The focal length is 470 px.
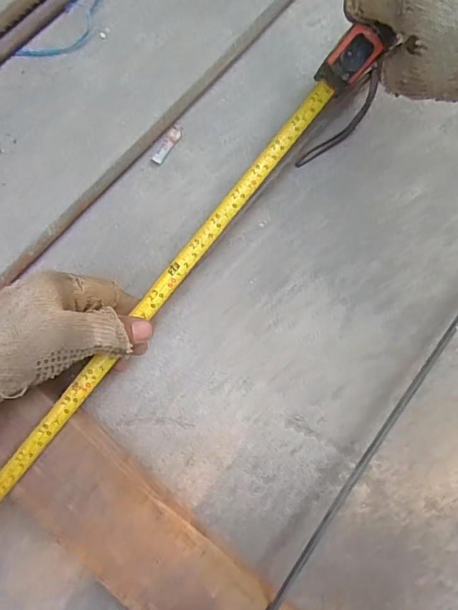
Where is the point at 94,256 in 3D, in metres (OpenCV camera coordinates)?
(-0.118, -0.043, 0.410)

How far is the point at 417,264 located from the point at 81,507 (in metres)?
0.34

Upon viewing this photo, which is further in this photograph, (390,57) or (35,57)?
(35,57)

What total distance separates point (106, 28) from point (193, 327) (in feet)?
0.91

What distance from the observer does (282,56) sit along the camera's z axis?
41.3 cm

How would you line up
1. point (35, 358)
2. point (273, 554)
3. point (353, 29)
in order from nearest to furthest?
point (35, 358)
point (353, 29)
point (273, 554)

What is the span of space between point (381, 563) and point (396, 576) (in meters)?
0.02

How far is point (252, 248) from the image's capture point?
40.6cm

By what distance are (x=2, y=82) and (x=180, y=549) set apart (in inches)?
16.46

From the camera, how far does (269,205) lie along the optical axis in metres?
0.41

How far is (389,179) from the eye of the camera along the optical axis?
0.41 meters

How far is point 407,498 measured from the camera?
0.40 m

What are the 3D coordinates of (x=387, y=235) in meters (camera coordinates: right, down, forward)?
(0.139, -0.060, 0.408)

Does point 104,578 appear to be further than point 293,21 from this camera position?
No

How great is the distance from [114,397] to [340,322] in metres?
0.21

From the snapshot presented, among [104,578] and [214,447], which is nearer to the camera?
[104,578]

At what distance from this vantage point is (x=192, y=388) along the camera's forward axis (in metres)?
0.40

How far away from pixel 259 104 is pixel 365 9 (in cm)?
13.1

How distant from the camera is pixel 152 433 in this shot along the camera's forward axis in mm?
404

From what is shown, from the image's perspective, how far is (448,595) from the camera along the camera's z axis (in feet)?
1.32

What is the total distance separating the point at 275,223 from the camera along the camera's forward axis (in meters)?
0.41

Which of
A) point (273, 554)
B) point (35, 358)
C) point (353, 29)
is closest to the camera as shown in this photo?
point (35, 358)

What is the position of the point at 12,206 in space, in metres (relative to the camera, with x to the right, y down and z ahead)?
(-0.189, -0.087, 0.409)
